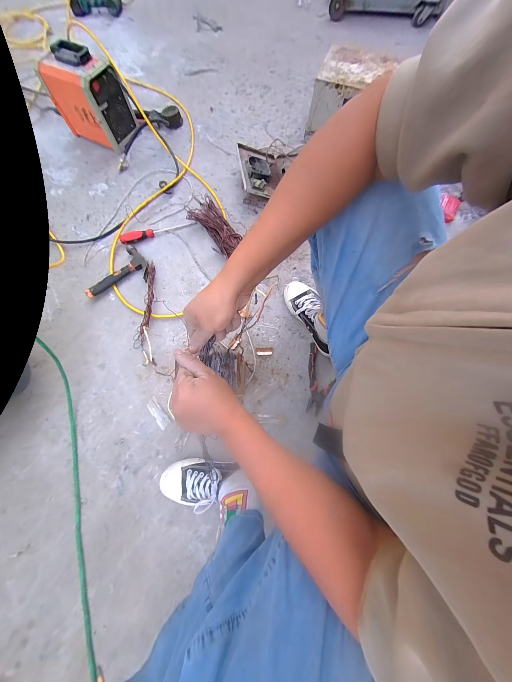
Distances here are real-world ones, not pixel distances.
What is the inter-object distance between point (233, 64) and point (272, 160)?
24.04 inches

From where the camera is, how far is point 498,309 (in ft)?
0.386

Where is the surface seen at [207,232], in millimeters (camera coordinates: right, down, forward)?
(-160, -355, 739)

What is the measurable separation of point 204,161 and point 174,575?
4.124 ft

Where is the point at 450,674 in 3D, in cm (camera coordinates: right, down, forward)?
(8.9, 15.3, 10.4)

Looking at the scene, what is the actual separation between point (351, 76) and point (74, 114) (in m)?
0.942

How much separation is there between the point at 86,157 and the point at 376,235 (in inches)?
42.38

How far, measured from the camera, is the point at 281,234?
0.899 ft

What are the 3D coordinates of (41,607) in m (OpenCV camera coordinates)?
(-0.445, 0.553, 0.469)

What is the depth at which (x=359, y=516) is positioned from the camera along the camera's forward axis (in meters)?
0.230

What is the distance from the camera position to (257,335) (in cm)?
66.5

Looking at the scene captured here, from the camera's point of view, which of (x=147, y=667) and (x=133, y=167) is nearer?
(x=147, y=667)

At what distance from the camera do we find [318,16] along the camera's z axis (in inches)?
43.40

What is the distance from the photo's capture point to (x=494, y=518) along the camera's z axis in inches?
4.63

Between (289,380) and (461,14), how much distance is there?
580mm

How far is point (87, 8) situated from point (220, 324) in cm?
178.1

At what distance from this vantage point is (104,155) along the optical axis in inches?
32.81

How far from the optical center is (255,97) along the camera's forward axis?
3.102ft

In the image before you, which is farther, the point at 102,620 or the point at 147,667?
the point at 102,620

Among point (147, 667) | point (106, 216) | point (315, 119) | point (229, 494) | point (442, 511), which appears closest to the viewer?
point (442, 511)

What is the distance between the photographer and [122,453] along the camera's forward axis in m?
0.567

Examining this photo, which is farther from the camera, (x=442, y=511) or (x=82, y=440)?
(x=82, y=440)

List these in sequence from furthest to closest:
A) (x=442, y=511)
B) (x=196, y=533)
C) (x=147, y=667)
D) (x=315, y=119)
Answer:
(x=315, y=119), (x=196, y=533), (x=147, y=667), (x=442, y=511)
